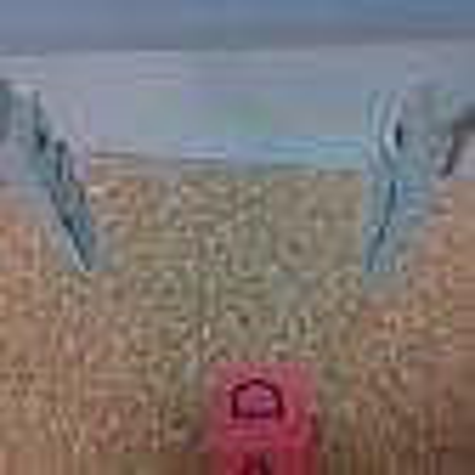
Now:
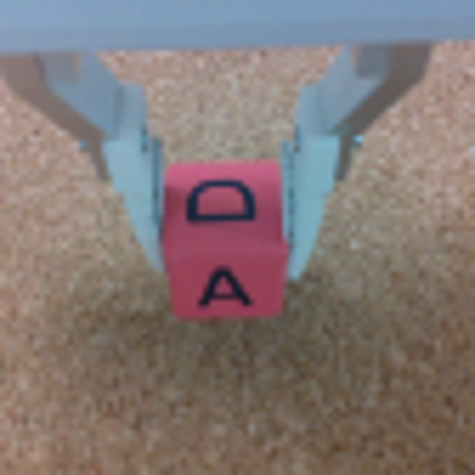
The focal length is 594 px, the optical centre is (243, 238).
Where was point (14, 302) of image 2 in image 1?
[65, 445]
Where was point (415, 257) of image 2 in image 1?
[395, 375]
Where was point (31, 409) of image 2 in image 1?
out of view
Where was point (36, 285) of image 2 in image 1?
[83, 427]
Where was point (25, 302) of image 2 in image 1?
[75, 444]
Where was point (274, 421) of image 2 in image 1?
out of view
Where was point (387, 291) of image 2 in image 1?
[377, 408]
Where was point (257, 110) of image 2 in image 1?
[249, 254]
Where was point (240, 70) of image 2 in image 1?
[231, 220]
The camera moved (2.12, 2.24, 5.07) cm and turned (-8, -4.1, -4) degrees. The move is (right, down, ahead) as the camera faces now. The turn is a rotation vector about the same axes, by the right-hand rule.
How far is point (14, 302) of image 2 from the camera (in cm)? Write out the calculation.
In image 1: (65, 445)
Lens distortion: small
With the camera's turn undone = (65, 445) rotated by (8, 4.1, 4) degrees = (106, 342)
Shift in x = 106 − 14 = 92 px
Pixels from centre = 106 − 243 = -137 px
Depth = (focal length × move right − pixels from centre × move ahead) ÷ shift = (594 × 2.12 − (-137) × 5.07) ÷ 92 = (1259.28 − (-694.59)) ÷ 92 = 1953.87 ÷ 92 = 21.2 cm
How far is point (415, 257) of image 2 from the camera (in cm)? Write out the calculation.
In image 1: (395, 375)
Lens distortion: small
With the camera's turn undone = (395, 375) rotated by (8, 4.1, 4) degrees = (430, 303)
Shift in y = 303 − 257 = 46 px
Pixels from centre = 303 − 238 = 65 px
Depth = (focal length × move down − pixels from centre × move ahead) ÷ shift = (594 × 2.24 − 65 × 5.07) ÷ 46 = (1330.56 − 329.55) ÷ 46 = 1001.01 ÷ 46 = 21.8 cm
